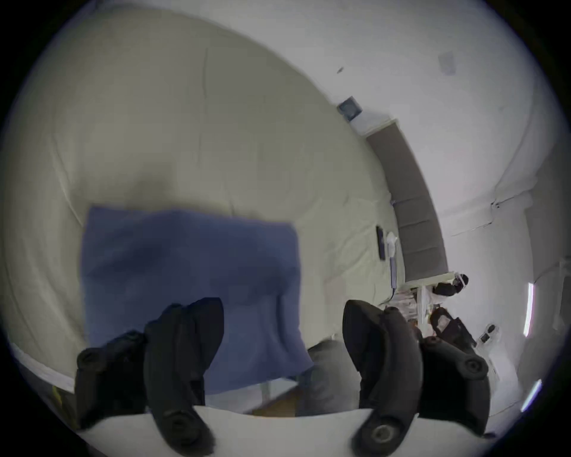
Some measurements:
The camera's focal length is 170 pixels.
Which has more distance from the camera: the point at 380,262 or the point at 300,292? -> the point at 380,262
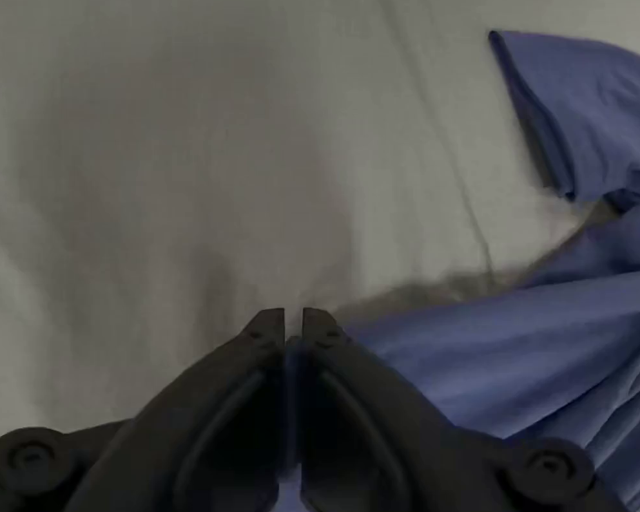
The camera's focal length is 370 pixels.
Which has more distance from the camera: the point at 530,35 or the point at 359,24? -> the point at 530,35
